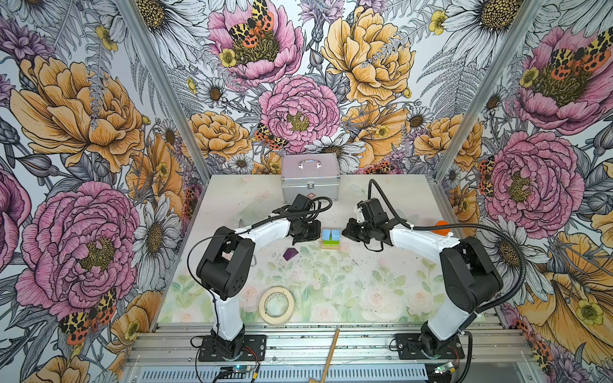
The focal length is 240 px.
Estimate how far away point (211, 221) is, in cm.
104.7
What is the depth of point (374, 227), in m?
0.74
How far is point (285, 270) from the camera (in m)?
0.92
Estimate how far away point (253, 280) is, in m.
0.89
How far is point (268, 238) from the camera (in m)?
0.60
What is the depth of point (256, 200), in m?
1.13
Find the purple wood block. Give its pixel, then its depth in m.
(291, 252), 0.951 m
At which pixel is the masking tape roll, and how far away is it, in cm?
(271, 320), 78.3 cm
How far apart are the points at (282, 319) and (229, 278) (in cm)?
37.5
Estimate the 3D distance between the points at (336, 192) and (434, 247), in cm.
59.7
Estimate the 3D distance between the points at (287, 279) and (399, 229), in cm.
46.3
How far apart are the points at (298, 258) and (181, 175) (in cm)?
60.5
